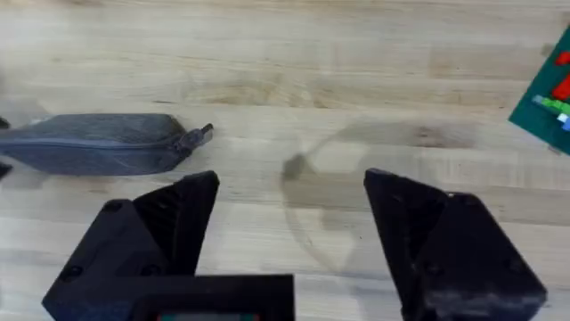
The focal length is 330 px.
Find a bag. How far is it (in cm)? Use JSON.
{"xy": [93, 144], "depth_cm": 36.8}
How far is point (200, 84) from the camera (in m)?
0.46
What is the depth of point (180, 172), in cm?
45.7
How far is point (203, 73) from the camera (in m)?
0.46
